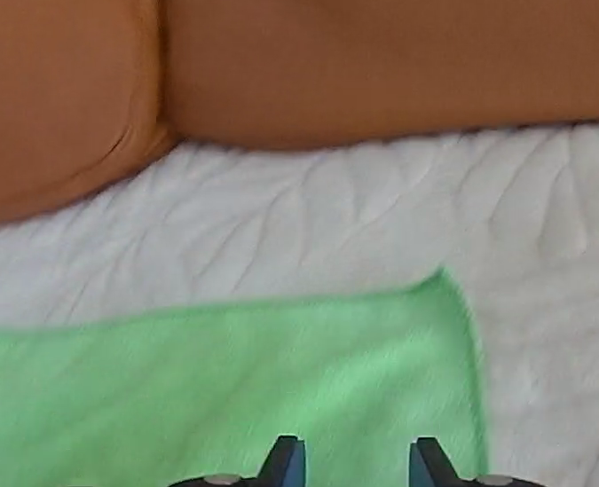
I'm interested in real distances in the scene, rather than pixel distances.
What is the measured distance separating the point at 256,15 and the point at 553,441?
30.2cm

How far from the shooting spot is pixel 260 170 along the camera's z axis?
37.6cm

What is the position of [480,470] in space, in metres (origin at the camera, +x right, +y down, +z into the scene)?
(0.053, 0.066, 0.181)

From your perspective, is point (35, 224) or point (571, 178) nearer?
point (571, 178)

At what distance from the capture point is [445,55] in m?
0.346

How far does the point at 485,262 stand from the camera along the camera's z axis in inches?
10.57

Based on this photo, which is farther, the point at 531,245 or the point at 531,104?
the point at 531,104

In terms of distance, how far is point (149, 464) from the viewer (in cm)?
20.8

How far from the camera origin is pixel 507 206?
295 mm

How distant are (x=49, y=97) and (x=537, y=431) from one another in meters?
0.345

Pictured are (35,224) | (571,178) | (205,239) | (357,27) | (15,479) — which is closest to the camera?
(15,479)

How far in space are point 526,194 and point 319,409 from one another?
0.497 feet

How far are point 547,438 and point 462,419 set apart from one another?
0.091ft

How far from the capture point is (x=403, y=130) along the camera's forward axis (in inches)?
14.21

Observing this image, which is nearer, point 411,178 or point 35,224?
point 411,178

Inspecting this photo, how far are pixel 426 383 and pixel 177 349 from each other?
10.1 centimetres

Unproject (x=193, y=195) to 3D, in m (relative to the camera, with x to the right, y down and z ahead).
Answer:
(-0.059, -0.027, 0.369)

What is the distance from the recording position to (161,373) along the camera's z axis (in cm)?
24.8

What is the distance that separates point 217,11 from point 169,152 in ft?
0.322

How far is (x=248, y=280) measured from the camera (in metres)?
0.295

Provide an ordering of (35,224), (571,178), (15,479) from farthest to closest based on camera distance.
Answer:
1. (35,224)
2. (571,178)
3. (15,479)

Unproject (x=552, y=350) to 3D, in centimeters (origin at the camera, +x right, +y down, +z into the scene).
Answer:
(8.8, 3.7, 21.6)

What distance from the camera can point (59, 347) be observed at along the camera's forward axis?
28.2 centimetres
